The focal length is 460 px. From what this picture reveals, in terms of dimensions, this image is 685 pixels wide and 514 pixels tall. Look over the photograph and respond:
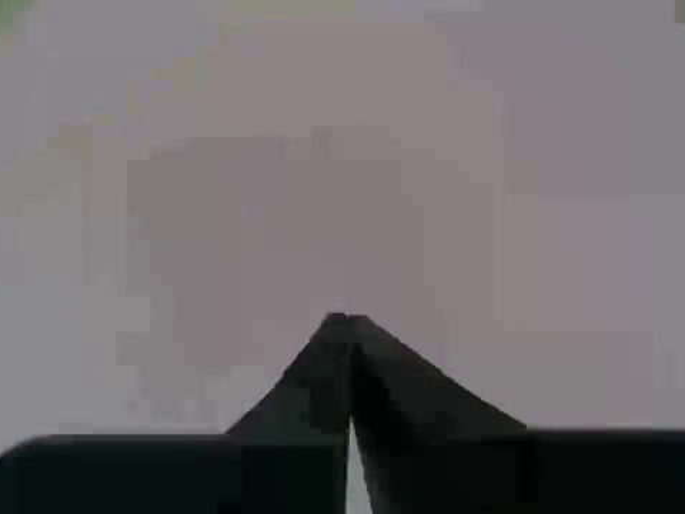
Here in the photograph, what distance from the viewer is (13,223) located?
120 mm

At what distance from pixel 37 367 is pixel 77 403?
0.051 feet

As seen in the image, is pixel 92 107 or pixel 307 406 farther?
pixel 92 107

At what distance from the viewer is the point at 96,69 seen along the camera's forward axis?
115 millimetres

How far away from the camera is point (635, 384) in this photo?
0.476ft

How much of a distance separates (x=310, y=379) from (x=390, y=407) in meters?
0.013

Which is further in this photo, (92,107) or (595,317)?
(595,317)

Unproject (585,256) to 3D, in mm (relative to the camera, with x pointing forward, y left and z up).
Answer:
(136, -69, 0)

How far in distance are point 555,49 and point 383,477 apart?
11.3cm

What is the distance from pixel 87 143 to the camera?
11.8 cm

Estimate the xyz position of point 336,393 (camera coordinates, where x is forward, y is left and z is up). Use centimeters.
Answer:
(6.7, 0.1, -2.0)

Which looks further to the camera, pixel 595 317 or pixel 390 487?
pixel 595 317

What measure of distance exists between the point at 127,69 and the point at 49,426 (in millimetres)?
106

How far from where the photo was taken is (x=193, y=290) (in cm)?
12.8

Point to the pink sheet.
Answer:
[310,186]

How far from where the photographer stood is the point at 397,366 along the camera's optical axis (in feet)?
0.256

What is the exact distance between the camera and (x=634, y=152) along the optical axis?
13.1cm

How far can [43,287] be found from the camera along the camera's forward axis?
4.89 inches
